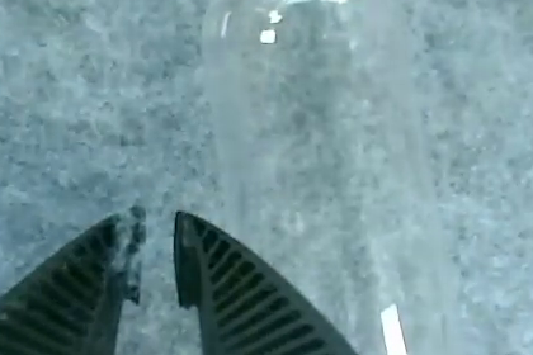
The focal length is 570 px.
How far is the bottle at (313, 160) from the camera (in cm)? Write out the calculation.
True size ≈ 5.1 cm
Opposite edges: (221, 178), (422, 139)
Size in pixels = √((422 - 221)² + (178 - 139)²) = 205 px
Distance = focal length × true size / size in pixels = 570 × 5.1 / 205 = 14.2 cm
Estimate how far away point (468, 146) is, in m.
0.143
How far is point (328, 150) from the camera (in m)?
0.139
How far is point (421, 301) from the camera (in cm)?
13.8
